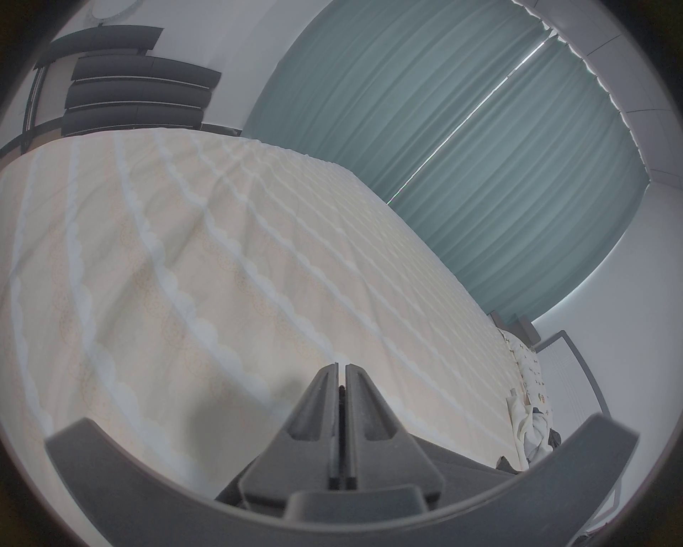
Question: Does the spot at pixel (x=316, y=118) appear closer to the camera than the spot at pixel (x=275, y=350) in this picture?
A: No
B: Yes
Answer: A

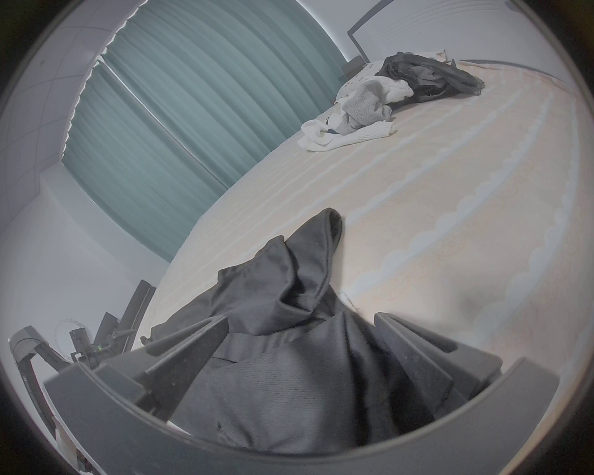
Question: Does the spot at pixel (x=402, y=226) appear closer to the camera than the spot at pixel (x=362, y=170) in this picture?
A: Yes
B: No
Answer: A

